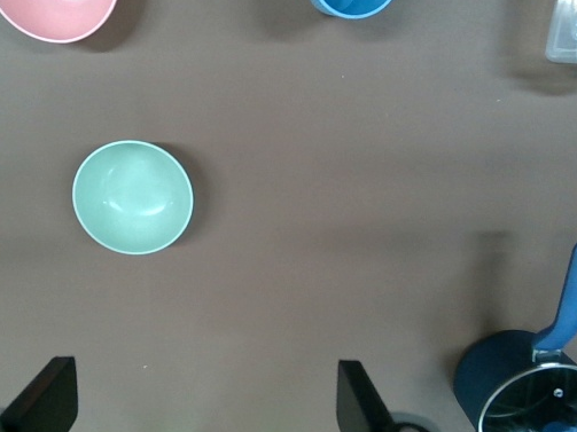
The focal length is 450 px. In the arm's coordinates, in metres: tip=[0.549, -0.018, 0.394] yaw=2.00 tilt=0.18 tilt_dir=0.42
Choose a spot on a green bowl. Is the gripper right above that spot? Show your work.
Green bowl: at (131, 189)
Where the gripper would land: (228, 162)
Gap right in the image ≈ -0.121 m
Gap up in the image ≈ -0.032 m
Image right, in the arm's axes = (cos(yaw), sin(yaw)) = (cos(2.00), sin(2.00)) = (-0.416, 0.909)
Image up, in the arm's axes = (-sin(yaw), cos(yaw)) = (-0.909, -0.416)
Move = gap right × image right + gap up × image up = -0.121 × (-0.416, 0.909) + (-0.032) × (-0.909, -0.416) = (0.079, -0.097) m
New position = tip + move = (0.549, -0.018) + (0.079, -0.097) = (0.628, -0.115) m
Length of the move = √(0.079² + (-0.097)²) = 0.125 m
Lined up (within 0.02 m)? 0.125 ≥ 0.02, so no
